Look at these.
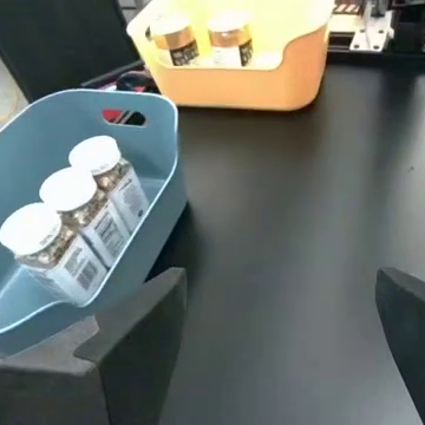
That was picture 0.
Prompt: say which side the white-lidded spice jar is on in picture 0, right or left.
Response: left

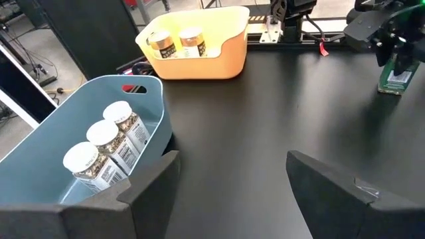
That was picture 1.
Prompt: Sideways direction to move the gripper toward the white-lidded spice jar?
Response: left

